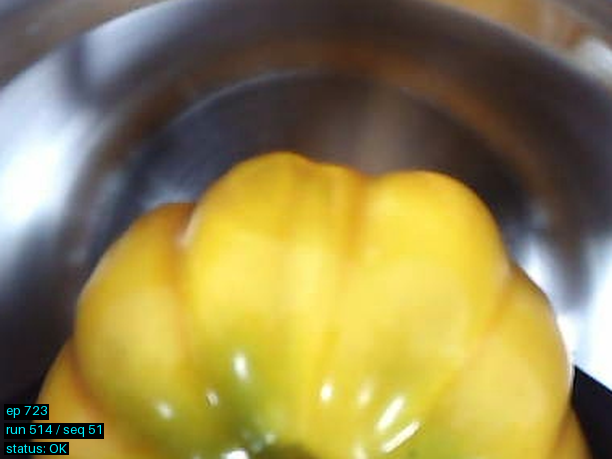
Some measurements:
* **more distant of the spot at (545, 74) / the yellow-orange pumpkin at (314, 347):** the spot at (545, 74)
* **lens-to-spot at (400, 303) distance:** 9 centimeters
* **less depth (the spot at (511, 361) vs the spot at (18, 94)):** the spot at (511, 361)
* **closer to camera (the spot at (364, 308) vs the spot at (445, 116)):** the spot at (364, 308)
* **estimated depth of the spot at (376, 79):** 15 centimeters
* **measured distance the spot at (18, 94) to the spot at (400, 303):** 10 centimeters
